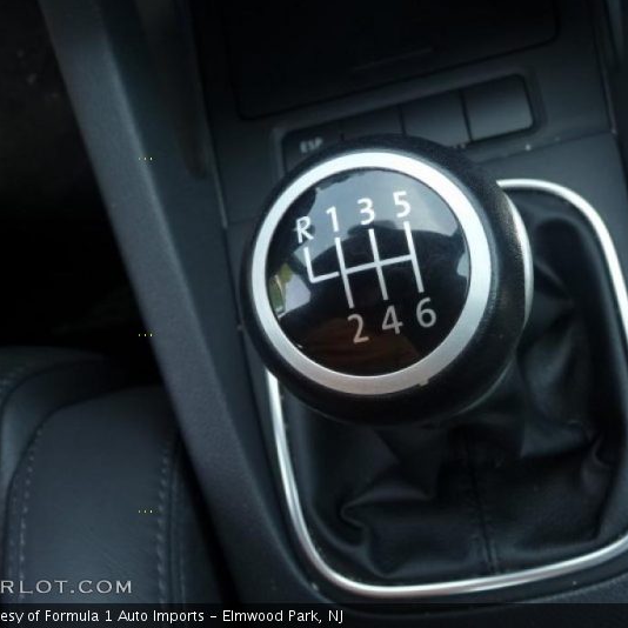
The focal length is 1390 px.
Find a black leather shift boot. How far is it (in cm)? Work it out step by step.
Location: (496, 447)
Endpoints: (345, 574), (620, 331)
Span in pixels = √((620 − 345)² + (574 − 331)²) = 367 px
Actual span ≈ 10.3 cm
Depth = focal length × actual span / span in pixels = 1390 × 10.3 / 367 = 39.0 cm
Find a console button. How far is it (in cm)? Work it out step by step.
Location: (498, 108)
Endpoints: (467, 115), (527, 100)
Span in pixels = √((527 − 467)² + (115 − 100)²) = 62 px
Actual span ≈ 1.9 cm
Depth = focal length × actual span / span in pixels = 1390 × 1.9 / 62 = 42.6 cm
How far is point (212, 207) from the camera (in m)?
0.420
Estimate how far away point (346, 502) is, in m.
0.394
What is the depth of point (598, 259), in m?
0.395
